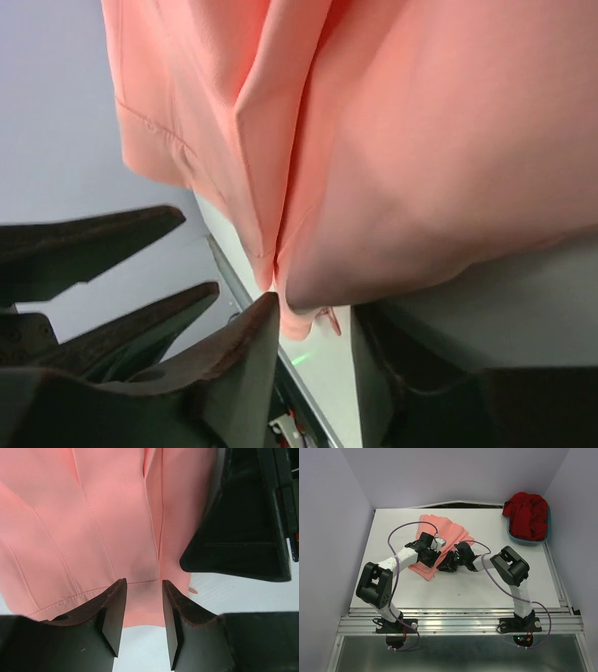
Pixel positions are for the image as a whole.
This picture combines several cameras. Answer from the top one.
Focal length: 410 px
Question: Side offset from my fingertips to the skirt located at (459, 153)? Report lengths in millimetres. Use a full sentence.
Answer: The lateral shift required before the jaws line up with the skirt located at (459, 153) is 23 mm to the right.

